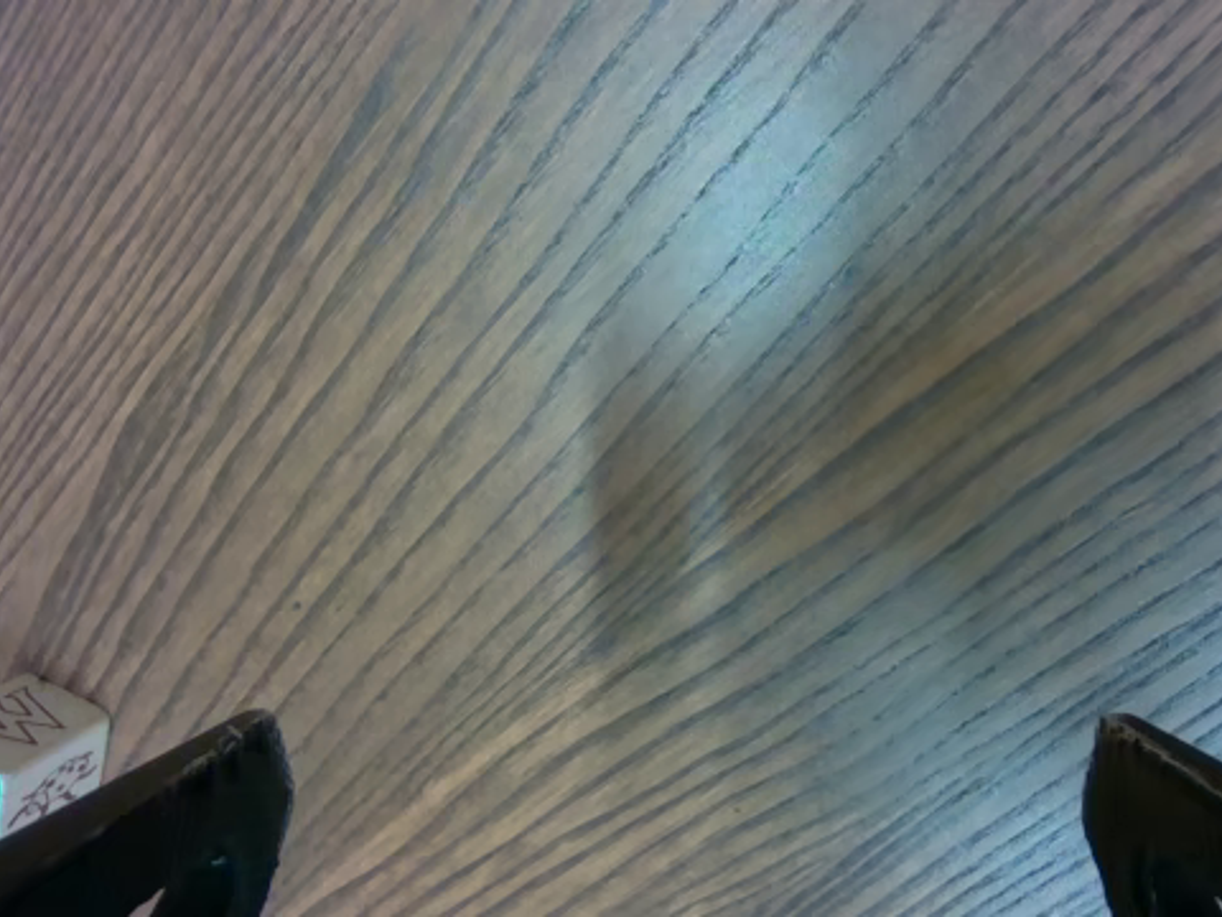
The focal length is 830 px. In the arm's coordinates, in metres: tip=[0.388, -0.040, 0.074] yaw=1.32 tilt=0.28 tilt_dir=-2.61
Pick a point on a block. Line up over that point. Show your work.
Block: at (3, 755)
Spot straight below the gripper: (764, 531)
Offset right in the image: about -0.191 m
Offset up in the image: about -0.068 m
Image right, in the arm's axes = (cos(yaw), sin(yaw)) = (cos(1.32), sin(1.32)) = (0.248, 0.969)
Image up, in the arm's axes = (-sin(yaw), cos(yaw)) = (-0.969, 0.248)
Move = offset right * image right + offset up * image up = -0.191 * (0.248, 0.969) + (-0.068) * (-0.969, 0.248) = (0.019, -0.202) m
Goal = tip + move = (0.388, -0.040) + (0.019, -0.202) = (0.407, -0.242) m
Distance to move = sqrt(0.019^2 + (-0.202)^2) = 0.203 m
Lined up before the move (within 0.02 m)? 0.203 >= 0.02, so no
